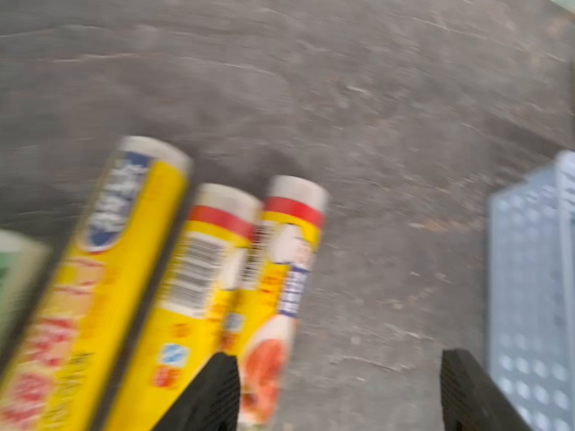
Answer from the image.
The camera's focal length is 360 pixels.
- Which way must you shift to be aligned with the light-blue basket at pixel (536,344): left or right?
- Right
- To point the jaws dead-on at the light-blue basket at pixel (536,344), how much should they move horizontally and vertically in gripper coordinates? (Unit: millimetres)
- Right: 142 millimetres, down: 127 millimetres
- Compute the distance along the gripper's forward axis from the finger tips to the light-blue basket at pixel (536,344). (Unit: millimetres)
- About 111 millimetres
